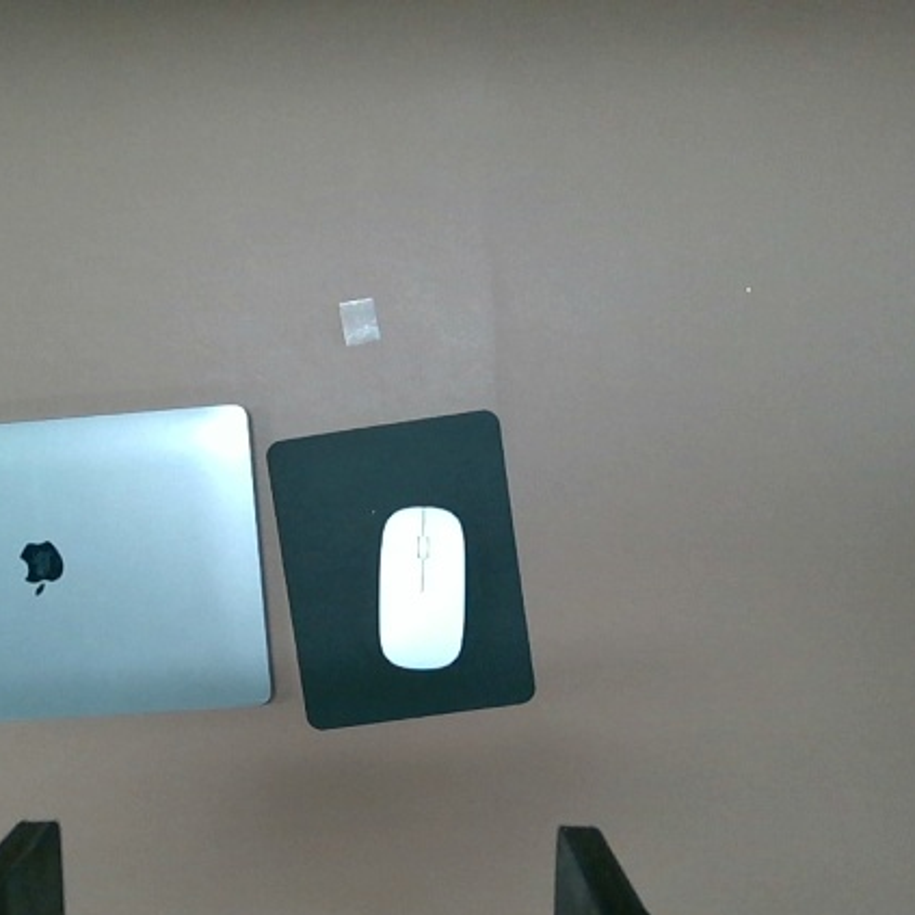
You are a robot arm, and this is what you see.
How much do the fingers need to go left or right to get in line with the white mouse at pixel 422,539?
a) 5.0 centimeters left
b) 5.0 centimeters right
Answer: b)
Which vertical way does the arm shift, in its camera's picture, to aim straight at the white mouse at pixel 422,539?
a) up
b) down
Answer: a)
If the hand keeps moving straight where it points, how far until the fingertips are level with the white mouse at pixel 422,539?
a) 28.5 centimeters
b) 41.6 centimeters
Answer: b)
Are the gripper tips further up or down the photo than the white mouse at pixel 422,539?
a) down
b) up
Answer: a)
